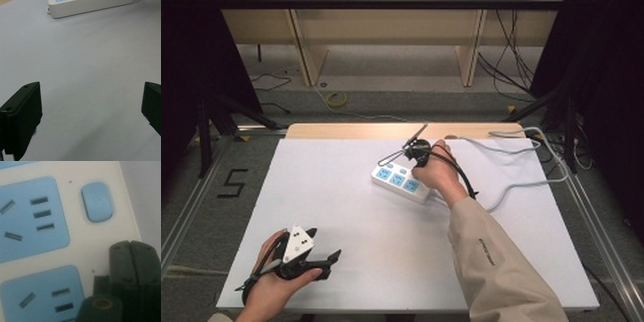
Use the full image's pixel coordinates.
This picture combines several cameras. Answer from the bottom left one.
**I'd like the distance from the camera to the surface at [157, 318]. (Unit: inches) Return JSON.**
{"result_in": 3.0}

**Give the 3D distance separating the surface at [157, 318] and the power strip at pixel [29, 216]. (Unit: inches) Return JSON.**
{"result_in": 2.8}

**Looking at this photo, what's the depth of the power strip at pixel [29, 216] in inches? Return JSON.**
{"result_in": 4.6}

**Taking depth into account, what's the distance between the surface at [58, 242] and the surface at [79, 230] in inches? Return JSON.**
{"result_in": 0.4}

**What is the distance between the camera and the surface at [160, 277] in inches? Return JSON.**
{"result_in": 3.0}

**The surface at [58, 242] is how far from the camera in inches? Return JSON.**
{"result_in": 4.5}

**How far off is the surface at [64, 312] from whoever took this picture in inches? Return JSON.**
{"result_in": 4.3}

